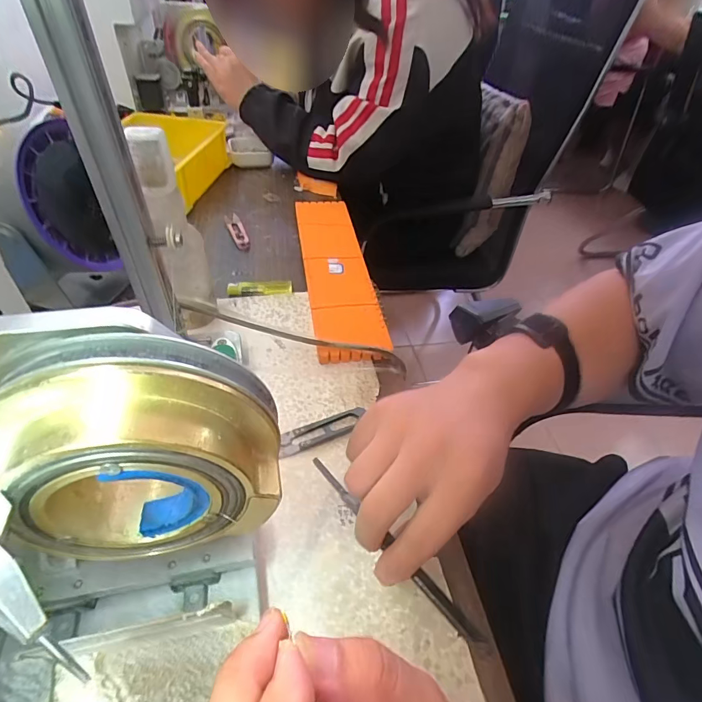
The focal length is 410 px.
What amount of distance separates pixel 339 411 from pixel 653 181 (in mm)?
1355

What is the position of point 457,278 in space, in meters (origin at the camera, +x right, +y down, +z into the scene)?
(0.262, -0.180, 1.026)

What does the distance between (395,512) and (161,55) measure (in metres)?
0.965

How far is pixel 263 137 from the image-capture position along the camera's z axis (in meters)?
0.730

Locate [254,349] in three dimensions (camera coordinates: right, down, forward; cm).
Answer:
(-10.5, -0.2, 44.9)

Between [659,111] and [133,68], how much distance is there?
255.1cm

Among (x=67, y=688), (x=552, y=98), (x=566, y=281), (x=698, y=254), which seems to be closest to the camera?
(x=67, y=688)

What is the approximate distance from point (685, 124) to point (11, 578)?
159.0cm

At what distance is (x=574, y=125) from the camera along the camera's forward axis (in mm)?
834

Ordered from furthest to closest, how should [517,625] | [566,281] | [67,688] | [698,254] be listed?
1. [566,281]
2. [517,625]
3. [698,254]
4. [67,688]

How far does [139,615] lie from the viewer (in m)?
0.252

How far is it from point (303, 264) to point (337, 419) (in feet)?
0.844

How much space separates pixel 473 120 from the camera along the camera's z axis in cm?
79.3

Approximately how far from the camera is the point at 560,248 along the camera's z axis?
69.80 inches

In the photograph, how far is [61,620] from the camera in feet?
0.795

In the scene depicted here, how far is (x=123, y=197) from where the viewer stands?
283 millimetres

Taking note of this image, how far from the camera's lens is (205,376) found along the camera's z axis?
16.1 centimetres

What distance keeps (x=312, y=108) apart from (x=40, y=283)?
0.539 m

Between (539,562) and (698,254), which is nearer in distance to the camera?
(698,254)

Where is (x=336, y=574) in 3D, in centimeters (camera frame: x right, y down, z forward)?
(-1.0, 15.7, 29.0)

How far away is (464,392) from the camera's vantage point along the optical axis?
11.38 inches

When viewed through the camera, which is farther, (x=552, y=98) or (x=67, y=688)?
(x=552, y=98)

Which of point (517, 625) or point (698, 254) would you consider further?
point (517, 625)
